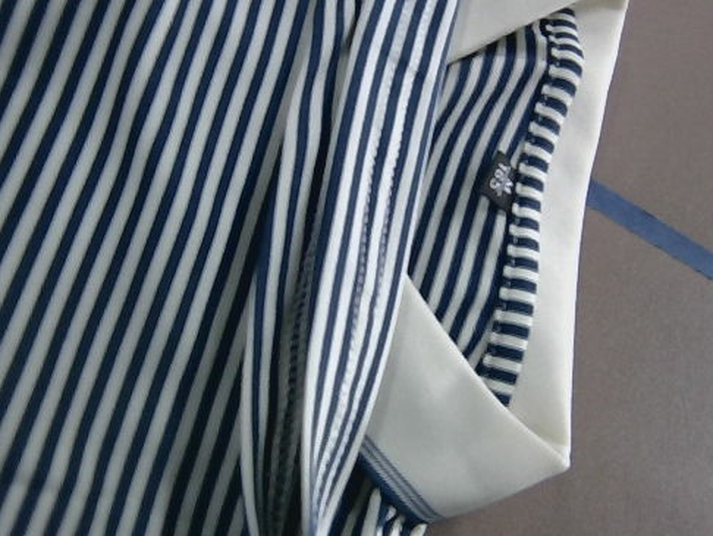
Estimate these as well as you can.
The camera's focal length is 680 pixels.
the point at (x=313, y=529) depth value: 16 centimetres
camera-to-point at (x=157, y=154) distance: 16 centimetres
farther-by the point at (x=414, y=219) vs the point at (x=47, y=447): 4 centimetres
